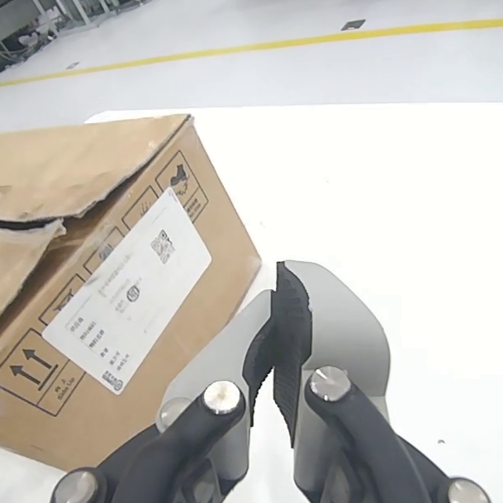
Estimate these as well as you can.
The actual length of the white label located at x=117, y=315 is close to 12 cm.
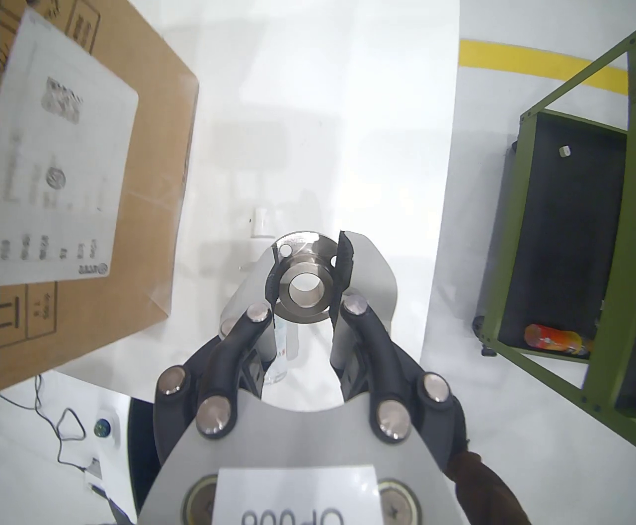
The actual length of the round metal flange located at x=303, y=252 is close to 5 cm.
